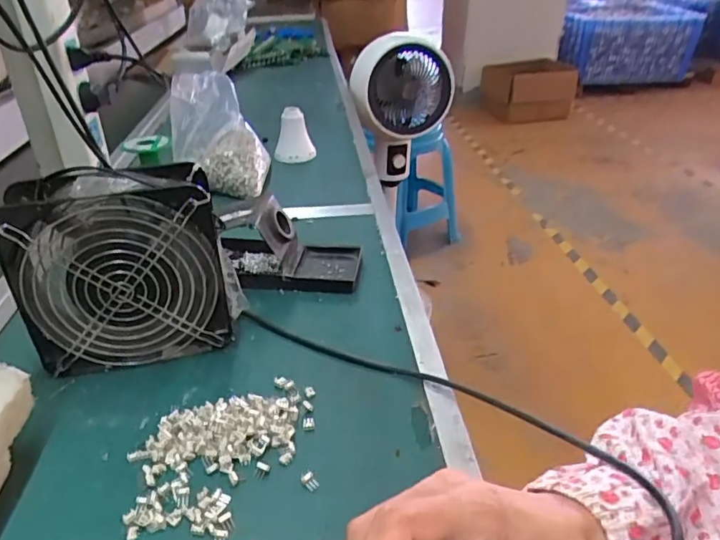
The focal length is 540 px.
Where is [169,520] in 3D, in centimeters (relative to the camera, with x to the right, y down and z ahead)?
(-11.3, 14.9, 31.4)

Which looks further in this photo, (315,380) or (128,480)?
(315,380)

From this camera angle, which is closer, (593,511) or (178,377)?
(593,511)

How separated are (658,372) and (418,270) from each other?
2.521 ft

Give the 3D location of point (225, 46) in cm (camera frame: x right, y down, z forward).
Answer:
(-32.2, -53.4, 127.1)

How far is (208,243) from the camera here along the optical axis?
398 mm

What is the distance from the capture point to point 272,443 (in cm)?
36.1

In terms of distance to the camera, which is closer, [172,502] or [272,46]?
[172,502]

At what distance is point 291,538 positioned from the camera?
1.020ft

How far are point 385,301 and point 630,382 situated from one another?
1303 millimetres

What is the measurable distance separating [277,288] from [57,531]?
0.271 meters

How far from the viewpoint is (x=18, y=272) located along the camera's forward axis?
36.7 centimetres

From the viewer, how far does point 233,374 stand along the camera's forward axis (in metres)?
0.422

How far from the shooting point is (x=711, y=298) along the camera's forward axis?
72.62 inches

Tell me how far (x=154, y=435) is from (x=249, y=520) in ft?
0.313

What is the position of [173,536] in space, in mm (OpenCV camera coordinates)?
(-108, 155, 308)

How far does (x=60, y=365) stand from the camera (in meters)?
0.412

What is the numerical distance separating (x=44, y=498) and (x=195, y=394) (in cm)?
11.5

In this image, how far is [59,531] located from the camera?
0.312 meters

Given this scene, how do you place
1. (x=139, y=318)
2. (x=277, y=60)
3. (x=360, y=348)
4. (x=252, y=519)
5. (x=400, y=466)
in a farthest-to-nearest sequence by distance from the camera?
(x=277, y=60)
(x=360, y=348)
(x=139, y=318)
(x=400, y=466)
(x=252, y=519)

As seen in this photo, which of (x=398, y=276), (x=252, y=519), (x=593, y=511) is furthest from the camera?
(x=398, y=276)

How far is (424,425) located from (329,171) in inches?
29.02

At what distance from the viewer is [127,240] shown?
0.378m
